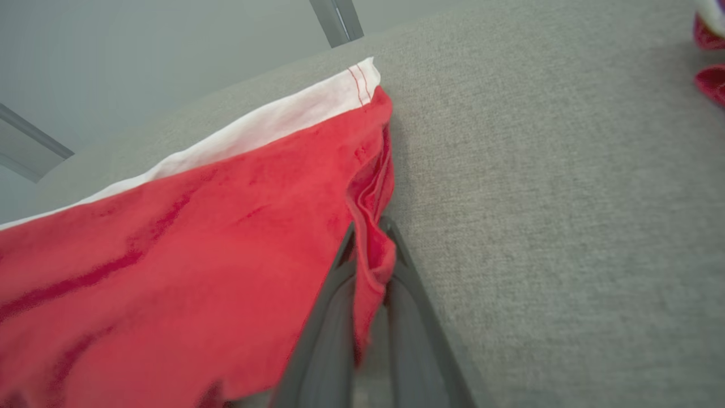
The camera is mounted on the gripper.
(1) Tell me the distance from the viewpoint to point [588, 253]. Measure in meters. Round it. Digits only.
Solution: 0.09
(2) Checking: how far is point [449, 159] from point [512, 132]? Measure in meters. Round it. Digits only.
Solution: 0.03
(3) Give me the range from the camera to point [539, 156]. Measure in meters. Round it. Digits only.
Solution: 0.12
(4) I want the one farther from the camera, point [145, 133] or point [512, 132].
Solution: point [145, 133]
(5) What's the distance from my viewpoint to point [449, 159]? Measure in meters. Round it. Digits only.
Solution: 0.13
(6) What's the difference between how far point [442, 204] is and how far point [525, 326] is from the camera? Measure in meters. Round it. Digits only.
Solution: 0.03
